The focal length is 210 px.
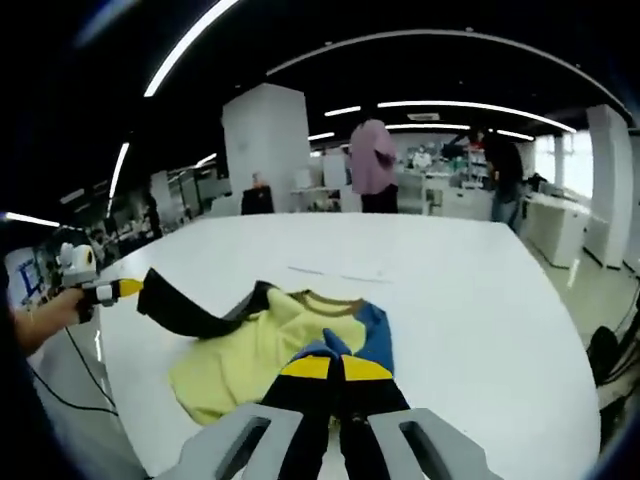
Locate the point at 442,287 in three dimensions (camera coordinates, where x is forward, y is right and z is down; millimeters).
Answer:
(408, 237, 62)

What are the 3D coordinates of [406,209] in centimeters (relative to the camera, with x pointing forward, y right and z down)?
(217.6, 81.8, -53.2)

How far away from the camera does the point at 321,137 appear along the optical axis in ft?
17.545

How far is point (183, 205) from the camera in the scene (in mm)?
4247

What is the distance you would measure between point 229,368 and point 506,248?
2.615 feet

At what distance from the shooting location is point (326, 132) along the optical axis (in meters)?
5.226

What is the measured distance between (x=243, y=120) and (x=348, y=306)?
11.026 ft

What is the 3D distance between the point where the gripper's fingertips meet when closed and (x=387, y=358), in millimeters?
173

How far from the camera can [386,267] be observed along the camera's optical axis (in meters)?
0.520

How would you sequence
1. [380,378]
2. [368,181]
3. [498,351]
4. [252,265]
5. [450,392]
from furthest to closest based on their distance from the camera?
[368,181]
[252,265]
[498,351]
[450,392]
[380,378]

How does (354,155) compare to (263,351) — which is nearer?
(263,351)

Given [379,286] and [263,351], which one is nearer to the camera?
[263,351]

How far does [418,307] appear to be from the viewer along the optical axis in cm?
36.5

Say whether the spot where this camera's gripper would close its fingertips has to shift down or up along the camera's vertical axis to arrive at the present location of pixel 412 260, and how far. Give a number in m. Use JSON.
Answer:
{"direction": "up", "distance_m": 0.049}

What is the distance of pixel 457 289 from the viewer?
39.1 centimetres

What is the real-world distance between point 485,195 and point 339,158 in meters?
1.688

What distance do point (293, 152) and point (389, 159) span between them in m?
2.165

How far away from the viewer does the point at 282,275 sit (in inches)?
21.48

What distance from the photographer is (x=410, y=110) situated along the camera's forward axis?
4.558 m

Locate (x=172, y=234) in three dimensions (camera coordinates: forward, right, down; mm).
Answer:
(1396, -1318, -198)

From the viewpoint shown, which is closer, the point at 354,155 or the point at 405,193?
the point at 354,155

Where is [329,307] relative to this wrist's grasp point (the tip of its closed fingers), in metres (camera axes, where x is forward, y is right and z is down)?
(0.265, -0.015, 0.037)

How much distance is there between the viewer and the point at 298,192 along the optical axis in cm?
283.1

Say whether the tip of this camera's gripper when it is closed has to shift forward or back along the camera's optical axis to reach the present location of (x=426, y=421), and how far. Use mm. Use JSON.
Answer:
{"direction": "back", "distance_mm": 79}

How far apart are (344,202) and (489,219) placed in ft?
5.407

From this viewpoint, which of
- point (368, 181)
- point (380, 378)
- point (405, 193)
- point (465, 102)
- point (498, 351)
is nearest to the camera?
point (380, 378)

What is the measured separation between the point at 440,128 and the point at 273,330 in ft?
21.726
